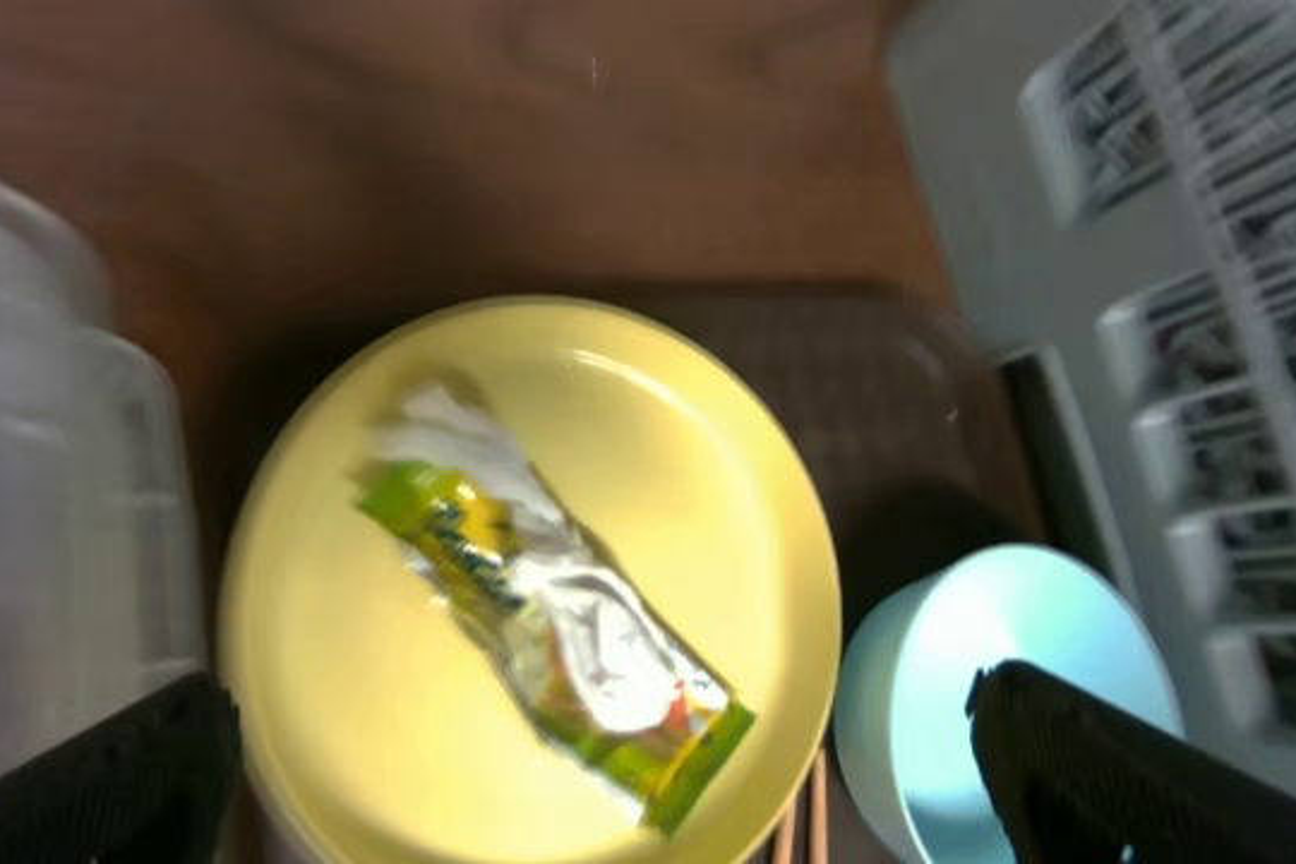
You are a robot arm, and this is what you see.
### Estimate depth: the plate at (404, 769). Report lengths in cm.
It's about 21.7 cm away.

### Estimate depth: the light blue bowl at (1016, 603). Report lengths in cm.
It's about 28.4 cm away.

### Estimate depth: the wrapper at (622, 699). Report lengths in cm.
It's about 21.5 cm away.

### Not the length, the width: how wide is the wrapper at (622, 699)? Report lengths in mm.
Probably around 41 mm.

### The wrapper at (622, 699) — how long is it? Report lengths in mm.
It's about 137 mm long.

